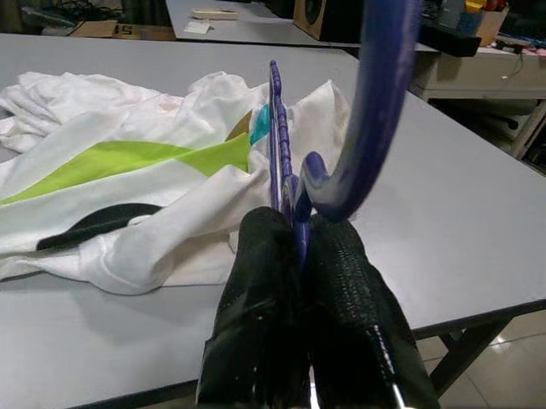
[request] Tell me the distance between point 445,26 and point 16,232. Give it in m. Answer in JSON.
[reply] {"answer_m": 1.117}
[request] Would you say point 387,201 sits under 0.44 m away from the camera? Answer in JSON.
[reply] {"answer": true}
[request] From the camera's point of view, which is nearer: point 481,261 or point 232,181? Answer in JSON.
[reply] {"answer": "point 232,181"}
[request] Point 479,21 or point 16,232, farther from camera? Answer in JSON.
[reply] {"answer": "point 479,21"}
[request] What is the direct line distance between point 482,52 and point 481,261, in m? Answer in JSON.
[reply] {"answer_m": 0.929}
